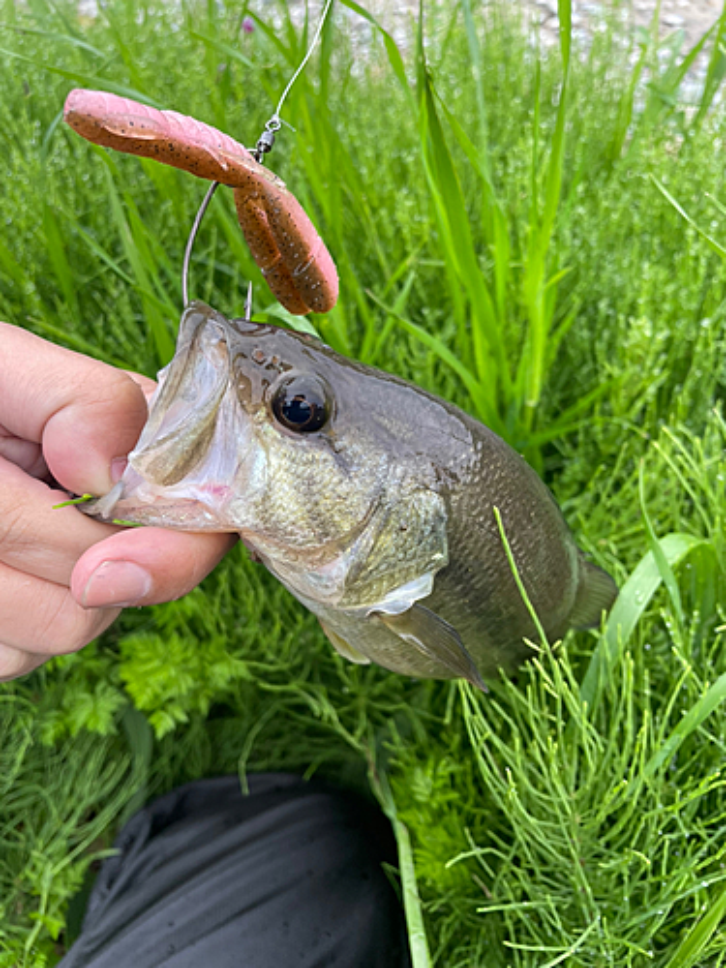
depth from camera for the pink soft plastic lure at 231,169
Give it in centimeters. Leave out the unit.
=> 22.6
